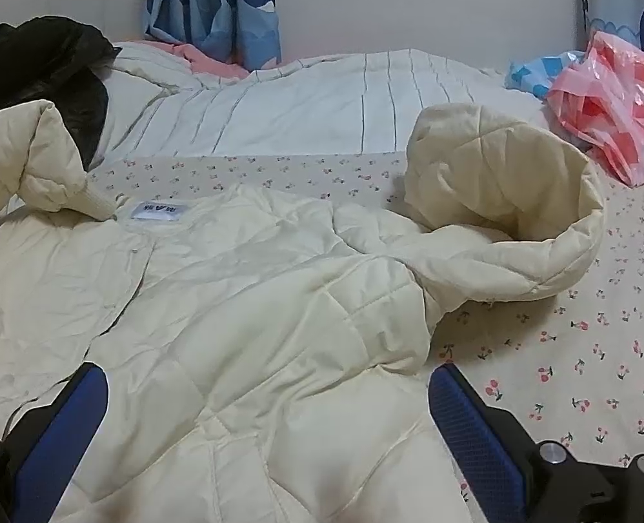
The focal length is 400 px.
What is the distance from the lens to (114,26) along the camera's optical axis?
0.896m

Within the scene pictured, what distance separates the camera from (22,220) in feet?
1.404

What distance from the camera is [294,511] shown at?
0.188 meters

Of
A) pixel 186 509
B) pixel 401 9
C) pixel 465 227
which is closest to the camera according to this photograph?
pixel 186 509

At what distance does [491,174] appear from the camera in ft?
1.081

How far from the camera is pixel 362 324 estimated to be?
0.858ft

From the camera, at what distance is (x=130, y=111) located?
682 millimetres

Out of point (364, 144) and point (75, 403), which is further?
point (364, 144)

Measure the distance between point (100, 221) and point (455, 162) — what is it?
1.347 ft

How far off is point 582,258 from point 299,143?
46.2cm

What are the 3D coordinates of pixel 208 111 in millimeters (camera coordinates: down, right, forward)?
(-277, -203, 673)

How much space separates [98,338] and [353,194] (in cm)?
34.3

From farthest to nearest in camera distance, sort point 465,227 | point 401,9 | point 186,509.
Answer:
point 401,9 > point 465,227 > point 186,509

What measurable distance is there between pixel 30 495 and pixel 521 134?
36.0 centimetres

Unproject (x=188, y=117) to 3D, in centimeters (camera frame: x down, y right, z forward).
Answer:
(-26.6, -23.9, 67.0)

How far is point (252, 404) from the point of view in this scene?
23.4cm

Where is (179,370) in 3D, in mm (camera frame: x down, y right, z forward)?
(65, -83, 219)

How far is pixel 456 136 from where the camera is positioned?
0.351 meters

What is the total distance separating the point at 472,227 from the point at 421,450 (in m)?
0.227

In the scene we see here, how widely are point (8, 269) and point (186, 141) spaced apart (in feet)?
1.211

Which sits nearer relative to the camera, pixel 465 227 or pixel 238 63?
pixel 465 227

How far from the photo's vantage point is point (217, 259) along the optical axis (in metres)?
0.369

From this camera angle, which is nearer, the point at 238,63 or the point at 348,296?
the point at 348,296
